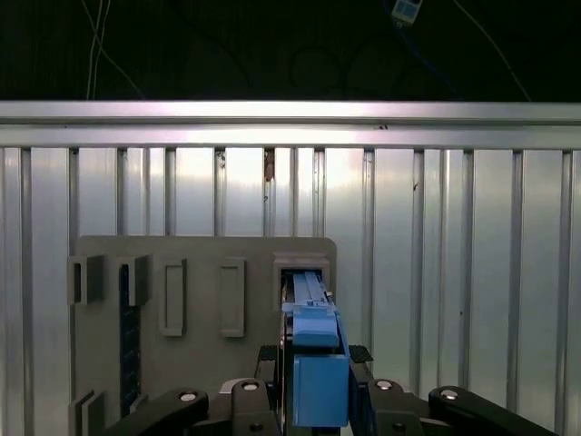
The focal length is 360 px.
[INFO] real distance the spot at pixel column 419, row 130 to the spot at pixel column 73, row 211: 0.289 m
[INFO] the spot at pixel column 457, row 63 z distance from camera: 1.084 m
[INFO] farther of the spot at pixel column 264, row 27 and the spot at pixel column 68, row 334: the spot at pixel column 264, row 27
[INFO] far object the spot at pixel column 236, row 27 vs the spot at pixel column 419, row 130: the spot at pixel column 236, row 27
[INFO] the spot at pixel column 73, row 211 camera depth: 0.294 m
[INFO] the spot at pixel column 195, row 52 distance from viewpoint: 1.097 m
